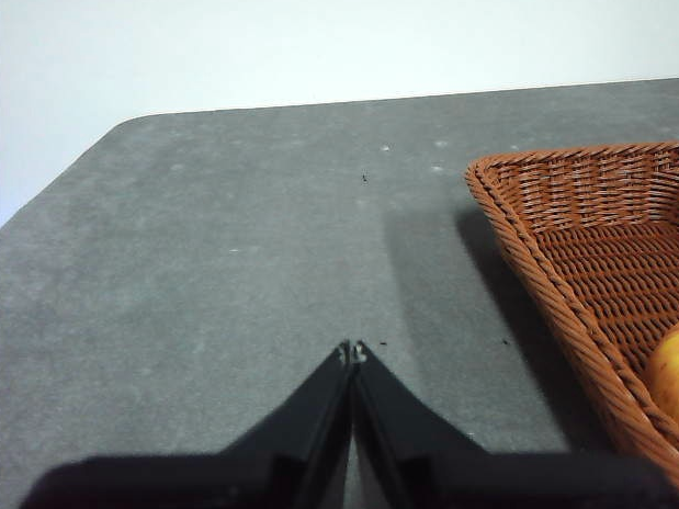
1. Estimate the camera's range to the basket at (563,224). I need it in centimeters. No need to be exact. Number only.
38
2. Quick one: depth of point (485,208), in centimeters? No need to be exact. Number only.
31
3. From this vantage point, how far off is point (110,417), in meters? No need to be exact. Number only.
0.27
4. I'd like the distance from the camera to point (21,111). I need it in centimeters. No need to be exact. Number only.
71
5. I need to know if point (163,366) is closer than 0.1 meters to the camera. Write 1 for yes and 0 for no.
0
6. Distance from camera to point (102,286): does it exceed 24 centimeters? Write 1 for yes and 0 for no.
1
